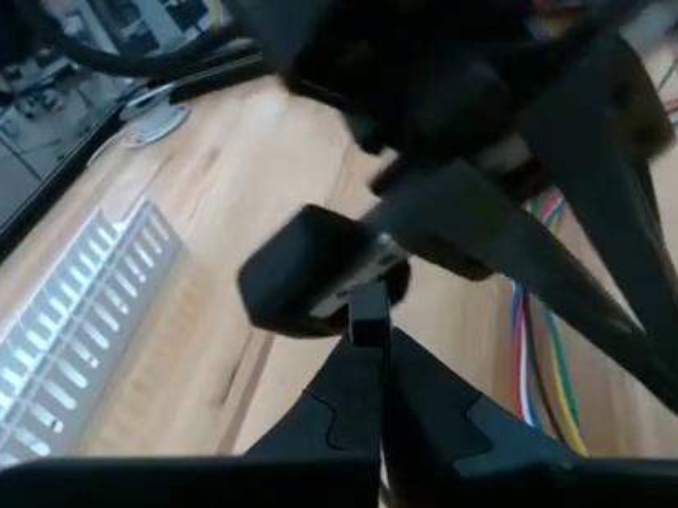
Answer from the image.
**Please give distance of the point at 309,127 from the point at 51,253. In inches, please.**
10 in.

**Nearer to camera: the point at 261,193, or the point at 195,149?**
The point at 261,193.

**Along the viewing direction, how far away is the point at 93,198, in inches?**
22 in.

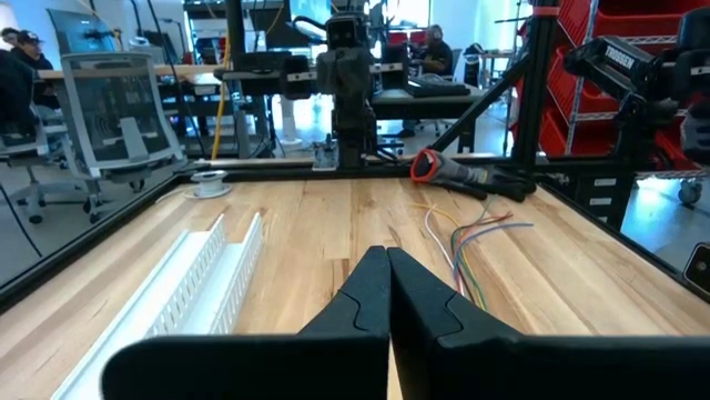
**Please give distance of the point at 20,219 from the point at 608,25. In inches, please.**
140 in.

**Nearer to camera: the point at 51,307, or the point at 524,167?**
The point at 51,307.

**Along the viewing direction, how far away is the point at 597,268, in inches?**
16 in.

